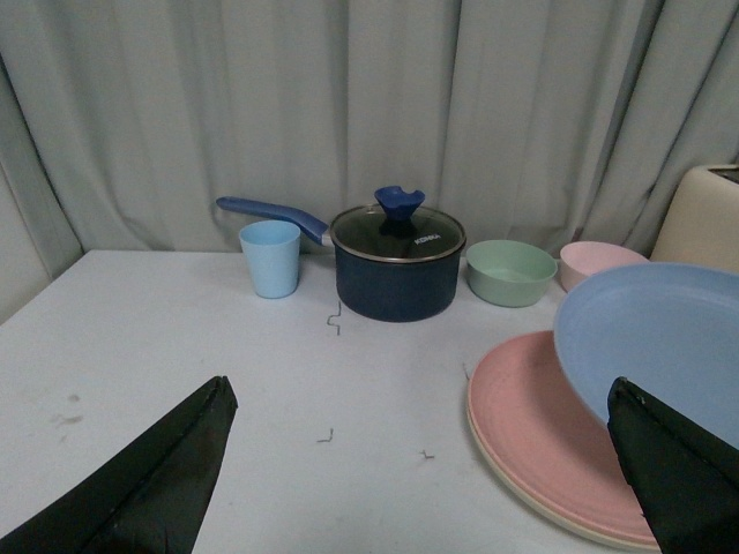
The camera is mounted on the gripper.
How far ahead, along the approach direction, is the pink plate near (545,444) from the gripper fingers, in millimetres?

192 millimetres or so.

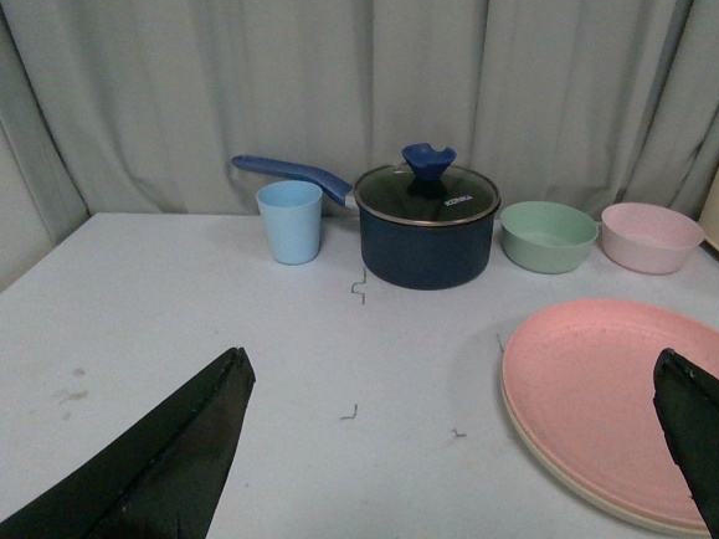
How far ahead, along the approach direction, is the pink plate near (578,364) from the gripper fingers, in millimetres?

257 millimetres or so.

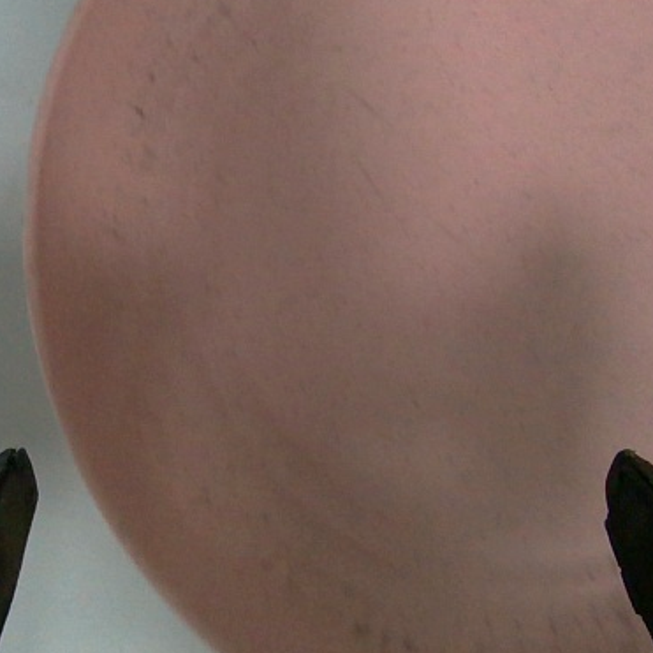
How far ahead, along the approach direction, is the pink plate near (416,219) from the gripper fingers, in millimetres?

69 millimetres or so.

